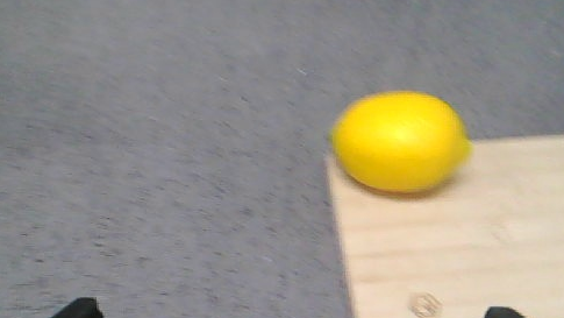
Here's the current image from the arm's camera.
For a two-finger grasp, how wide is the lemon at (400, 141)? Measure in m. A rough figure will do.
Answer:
0.09 m.
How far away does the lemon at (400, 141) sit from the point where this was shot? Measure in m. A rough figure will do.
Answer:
0.35 m.
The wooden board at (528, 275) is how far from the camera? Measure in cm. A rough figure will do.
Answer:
35 cm.
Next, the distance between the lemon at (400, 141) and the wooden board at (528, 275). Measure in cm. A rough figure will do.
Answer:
11 cm.
